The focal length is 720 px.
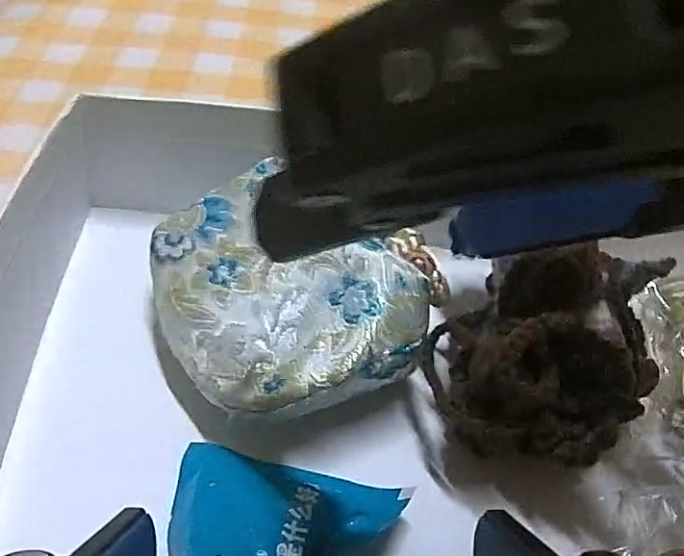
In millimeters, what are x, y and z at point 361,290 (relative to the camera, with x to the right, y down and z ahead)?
(5, 3, 196)

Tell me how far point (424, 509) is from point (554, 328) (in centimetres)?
6.4

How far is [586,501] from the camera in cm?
20.5

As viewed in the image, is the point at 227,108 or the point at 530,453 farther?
the point at 227,108

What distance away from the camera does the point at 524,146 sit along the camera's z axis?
0.073 metres

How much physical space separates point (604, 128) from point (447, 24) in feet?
0.062

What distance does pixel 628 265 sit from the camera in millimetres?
215

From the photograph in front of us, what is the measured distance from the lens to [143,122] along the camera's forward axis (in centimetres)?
24.1

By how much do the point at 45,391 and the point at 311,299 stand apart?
8.7 centimetres

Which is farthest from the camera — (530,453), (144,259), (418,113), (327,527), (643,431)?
(144,259)

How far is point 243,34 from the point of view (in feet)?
1.230

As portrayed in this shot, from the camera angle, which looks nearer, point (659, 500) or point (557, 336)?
point (557, 336)

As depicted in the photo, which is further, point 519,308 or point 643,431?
point 643,431

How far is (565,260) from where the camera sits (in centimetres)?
19.8

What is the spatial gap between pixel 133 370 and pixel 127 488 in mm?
41

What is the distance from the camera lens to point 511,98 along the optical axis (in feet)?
0.221

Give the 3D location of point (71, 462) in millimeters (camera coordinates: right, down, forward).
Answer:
(-77, 51, 189)

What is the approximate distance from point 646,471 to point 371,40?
7.55 inches

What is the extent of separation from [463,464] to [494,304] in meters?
0.051

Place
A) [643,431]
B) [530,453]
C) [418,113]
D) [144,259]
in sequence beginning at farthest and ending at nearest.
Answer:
[144,259], [643,431], [530,453], [418,113]

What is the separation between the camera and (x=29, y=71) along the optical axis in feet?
1.059

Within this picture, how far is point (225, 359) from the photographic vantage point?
7.46 inches

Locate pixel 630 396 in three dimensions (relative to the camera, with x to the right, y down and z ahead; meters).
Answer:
(0.083, 0.032, 0.192)
